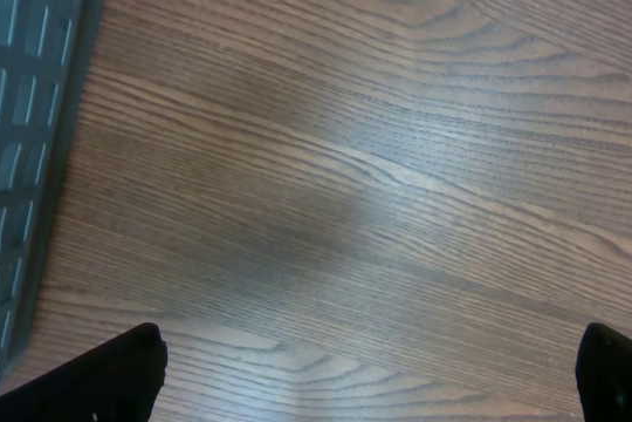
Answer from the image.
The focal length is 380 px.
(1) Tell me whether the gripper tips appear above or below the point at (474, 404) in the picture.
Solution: above
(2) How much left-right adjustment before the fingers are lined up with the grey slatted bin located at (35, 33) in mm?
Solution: 159 to the left
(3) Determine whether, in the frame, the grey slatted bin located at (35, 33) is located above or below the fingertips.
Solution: above
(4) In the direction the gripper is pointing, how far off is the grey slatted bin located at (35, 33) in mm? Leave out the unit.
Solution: 138
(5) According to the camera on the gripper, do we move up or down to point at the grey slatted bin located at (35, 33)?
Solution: up
